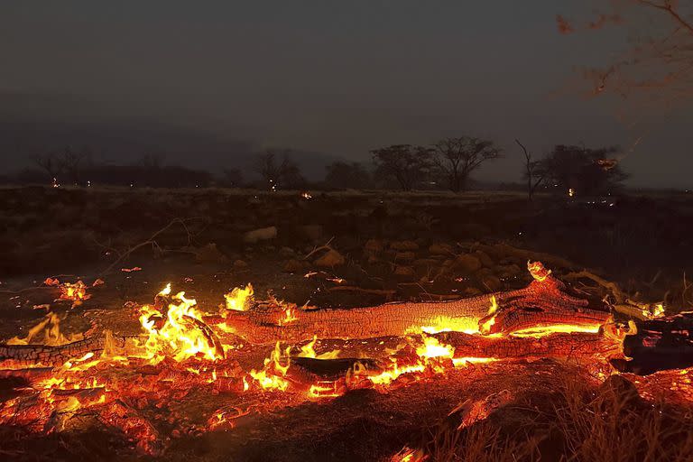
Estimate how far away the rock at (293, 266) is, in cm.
780.1
